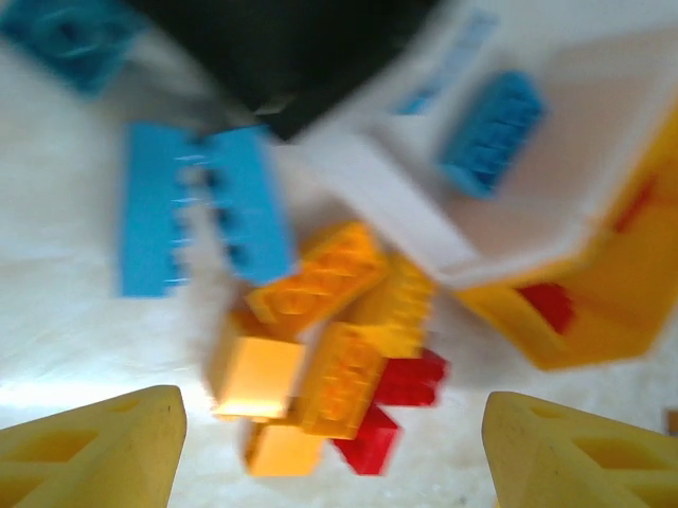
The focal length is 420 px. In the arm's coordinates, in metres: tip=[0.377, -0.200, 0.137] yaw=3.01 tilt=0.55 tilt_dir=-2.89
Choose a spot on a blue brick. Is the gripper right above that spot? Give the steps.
Blue brick: at (493, 132)
Going straight down, the gripper lands at: (207, 273)
Error right in the image ≈ 0.150 m
Error up in the image ≈ 0.066 m
Image right, in the arm's axes = (cos(yaw), sin(yaw)) = (cos(3.01), sin(3.01)) = (-0.991, 0.131)
Image up, in the arm's axes = (-sin(yaw), cos(yaw)) = (-0.131, -0.991)
Move = error right · image right + error up · image up = 0.150 · (-0.991, 0.131) + 0.066 · (-0.131, -0.991) = (-0.157, -0.046) m
New position = tip + move = (0.377, -0.200) + (-0.157, -0.046) = (0.220, -0.246) m
Distance to move = √((-0.157)² + (-0.046)²) = 0.164 m
Lined up (within 0.02 m)? 0.164 ≥ 0.02, so no
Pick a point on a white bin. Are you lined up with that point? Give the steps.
White bin: at (381, 196)
Going straight down, the gripper lands at: (207, 273)
Error right in the image ≈ 0.069 m
Error up in the image ≈ 0.036 m
Image right, in the arm's axes = (cos(yaw), sin(yaw)) = (cos(3.01), sin(3.01)) = (-0.991, 0.131)
Image up, in the arm's axes = (-sin(yaw), cos(yaw)) = (-0.131, -0.991)
Move = error right · image right + error up · image up = 0.069 · (-0.991, 0.131) + 0.036 · (-0.131, -0.991) = (-0.073, -0.027) m
New position = tip + move = (0.377, -0.200) + (-0.073, -0.027) = (0.304, -0.227) m
Distance to move = √((-0.073)² + (-0.027)²) = 0.078 m
Lined up (within 0.02 m)? 0.078 ≥ 0.02, so no
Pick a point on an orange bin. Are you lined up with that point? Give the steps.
Orange bin: at (572, 333)
Going straight down, the gripper lands at: (207, 273)
Error right in the image ≈ 0.229 m
Error up in the image ≈ -0.063 m
Image right, in the arm's axes = (cos(yaw), sin(yaw)) = (cos(3.01), sin(3.01)) = (-0.991, 0.131)
Image up, in the arm's axes = (-sin(yaw), cos(yaw)) = (-0.131, -0.991)
Move = error right · image right + error up · image up = 0.229 · (-0.991, 0.131) + (-0.063) · (-0.131, -0.991) = (-0.219, 0.092) m
New position = tip + move = (0.377, -0.200) + (-0.219, 0.092) = (0.158, -0.108) m
Distance to move = √((-0.219)² + 0.092²) = 0.238 m
Lined up (within 0.02 m)? 0.238 ≥ 0.02, so no
